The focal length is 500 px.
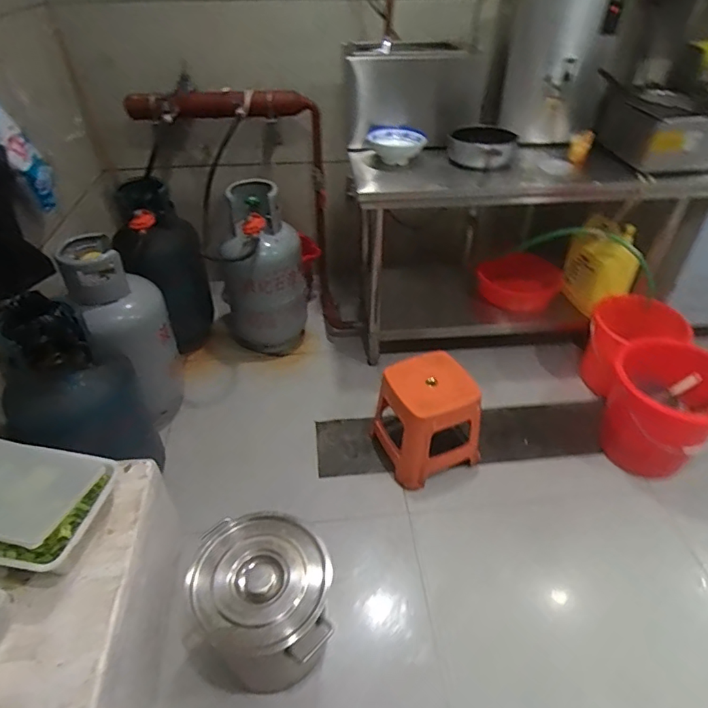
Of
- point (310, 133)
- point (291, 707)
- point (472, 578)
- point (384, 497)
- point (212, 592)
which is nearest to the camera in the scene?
point (212, 592)

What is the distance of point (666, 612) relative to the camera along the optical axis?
136.6 centimetres

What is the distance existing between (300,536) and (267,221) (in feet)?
3.463

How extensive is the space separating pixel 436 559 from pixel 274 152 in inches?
62.93

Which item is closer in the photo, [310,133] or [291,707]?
[291,707]

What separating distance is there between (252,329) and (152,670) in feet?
3.701

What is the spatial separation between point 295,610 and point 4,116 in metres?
1.447

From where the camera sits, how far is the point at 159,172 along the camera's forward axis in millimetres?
1945

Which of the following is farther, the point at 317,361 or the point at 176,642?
the point at 317,361

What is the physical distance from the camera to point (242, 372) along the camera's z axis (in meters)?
1.951

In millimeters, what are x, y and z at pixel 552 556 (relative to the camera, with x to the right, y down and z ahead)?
(572, 581, 1456)

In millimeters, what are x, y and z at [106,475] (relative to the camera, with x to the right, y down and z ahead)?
(-530, 260, 1083)

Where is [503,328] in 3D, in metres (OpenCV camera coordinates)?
(0.594, -0.102, 2.001)

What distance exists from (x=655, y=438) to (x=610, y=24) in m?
1.278

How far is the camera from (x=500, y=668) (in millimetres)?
1261

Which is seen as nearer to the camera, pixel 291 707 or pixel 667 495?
pixel 291 707

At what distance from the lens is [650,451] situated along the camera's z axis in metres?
1.531

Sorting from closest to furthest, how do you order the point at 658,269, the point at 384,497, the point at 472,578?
the point at 472,578
the point at 384,497
the point at 658,269

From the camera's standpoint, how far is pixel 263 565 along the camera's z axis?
1124 mm

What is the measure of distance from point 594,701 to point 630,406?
80.0 centimetres

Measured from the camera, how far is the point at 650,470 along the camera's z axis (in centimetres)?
155.0

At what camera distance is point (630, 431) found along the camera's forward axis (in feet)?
5.092

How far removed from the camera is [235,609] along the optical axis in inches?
41.12
